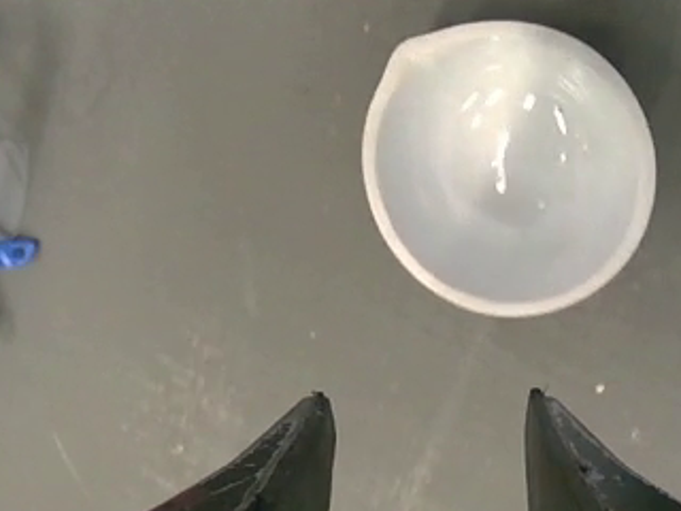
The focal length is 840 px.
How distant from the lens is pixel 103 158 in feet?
0.822

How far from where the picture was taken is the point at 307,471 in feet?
0.377

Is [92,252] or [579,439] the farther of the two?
[92,252]

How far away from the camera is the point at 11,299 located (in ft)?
0.941

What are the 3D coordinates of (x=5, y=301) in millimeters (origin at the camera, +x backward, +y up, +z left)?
(-288, -15, 109)

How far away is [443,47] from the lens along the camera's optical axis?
17.6 cm

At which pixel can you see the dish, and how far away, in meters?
(507, 165), 0.187 meters

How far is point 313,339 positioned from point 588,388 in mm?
80

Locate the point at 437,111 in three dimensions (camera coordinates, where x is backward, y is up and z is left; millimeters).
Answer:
(-186, 32, -22)

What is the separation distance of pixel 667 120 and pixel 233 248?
124 mm

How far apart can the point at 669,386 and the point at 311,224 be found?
0.341ft

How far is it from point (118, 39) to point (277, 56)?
4.7 centimetres

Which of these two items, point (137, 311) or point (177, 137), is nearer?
point (177, 137)

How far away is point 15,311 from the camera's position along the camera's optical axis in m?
0.288

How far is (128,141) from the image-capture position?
0.245 metres

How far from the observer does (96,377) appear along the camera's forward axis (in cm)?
28.5

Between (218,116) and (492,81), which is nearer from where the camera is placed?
(492,81)

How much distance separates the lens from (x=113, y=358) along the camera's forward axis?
0.279 m
